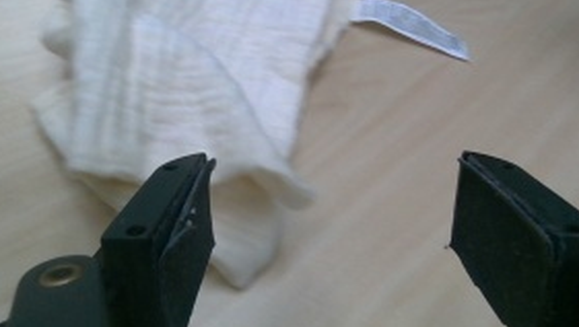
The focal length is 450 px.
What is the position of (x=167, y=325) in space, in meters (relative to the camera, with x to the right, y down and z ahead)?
(-0.020, 0.026, 0.073)

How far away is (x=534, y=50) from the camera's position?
0.365 m

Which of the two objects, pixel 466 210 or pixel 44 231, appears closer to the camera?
pixel 466 210

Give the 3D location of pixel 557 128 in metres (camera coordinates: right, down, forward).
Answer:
(0.183, -0.024, 0.302)

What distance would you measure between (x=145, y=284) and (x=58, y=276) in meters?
0.013

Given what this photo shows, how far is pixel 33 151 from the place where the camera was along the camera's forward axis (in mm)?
201

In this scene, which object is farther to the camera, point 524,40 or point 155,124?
point 524,40

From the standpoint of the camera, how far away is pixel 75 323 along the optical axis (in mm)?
58

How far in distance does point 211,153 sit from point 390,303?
10.0cm

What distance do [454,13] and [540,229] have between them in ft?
1.135

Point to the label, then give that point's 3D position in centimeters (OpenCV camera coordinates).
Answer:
(411, 21), at (9.1, -10.7, 33.4)

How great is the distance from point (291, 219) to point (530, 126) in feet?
0.622

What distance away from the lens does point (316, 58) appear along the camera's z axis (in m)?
0.264

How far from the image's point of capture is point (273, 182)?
168 millimetres

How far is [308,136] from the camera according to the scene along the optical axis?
24.4 centimetres

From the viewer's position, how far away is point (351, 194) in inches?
8.88

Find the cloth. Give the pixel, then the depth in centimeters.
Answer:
(182, 64), 19.8 centimeters

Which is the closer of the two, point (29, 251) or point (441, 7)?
point (29, 251)

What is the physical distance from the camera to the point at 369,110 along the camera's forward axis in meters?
0.270
